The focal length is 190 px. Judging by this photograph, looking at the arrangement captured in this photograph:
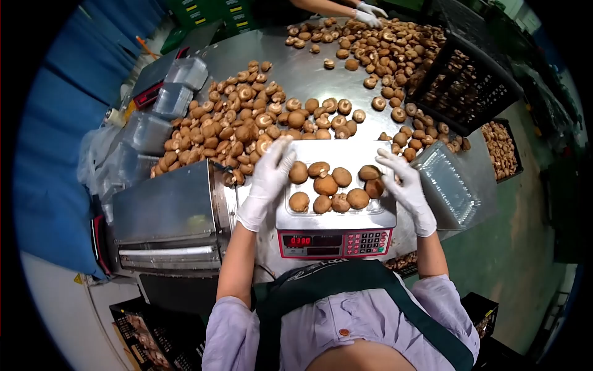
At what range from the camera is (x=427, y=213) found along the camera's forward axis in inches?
12.86

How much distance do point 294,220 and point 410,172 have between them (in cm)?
27.7

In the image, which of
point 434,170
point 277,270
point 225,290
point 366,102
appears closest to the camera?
point 225,290

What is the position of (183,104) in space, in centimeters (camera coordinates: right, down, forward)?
(-46.2, -33.2, 57.2)

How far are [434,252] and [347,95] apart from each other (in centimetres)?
53.6

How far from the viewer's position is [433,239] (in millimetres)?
321

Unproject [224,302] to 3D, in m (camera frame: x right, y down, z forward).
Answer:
(-0.146, 0.208, 0.285)

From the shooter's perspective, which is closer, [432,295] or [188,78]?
[432,295]

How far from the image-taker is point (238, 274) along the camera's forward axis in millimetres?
329

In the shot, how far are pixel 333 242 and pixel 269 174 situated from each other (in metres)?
0.254

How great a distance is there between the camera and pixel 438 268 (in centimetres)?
30.5

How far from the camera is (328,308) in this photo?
0.228 meters

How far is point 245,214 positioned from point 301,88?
0.510 m

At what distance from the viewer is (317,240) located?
18.68 inches

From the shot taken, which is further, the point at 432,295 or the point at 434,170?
the point at 434,170

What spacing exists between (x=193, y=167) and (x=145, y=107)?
728 mm

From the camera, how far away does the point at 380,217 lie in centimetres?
42.6

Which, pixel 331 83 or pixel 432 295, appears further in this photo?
pixel 331 83

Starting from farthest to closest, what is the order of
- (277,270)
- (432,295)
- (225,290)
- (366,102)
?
(366,102) → (277,270) → (225,290) → (432,295)

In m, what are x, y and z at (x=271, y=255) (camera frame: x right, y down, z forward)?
(-0.093, 0.194, 0.534)

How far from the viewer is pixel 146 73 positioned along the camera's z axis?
58.7 cm

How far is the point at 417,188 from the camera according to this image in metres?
0.318

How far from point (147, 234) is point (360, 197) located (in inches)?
23.48
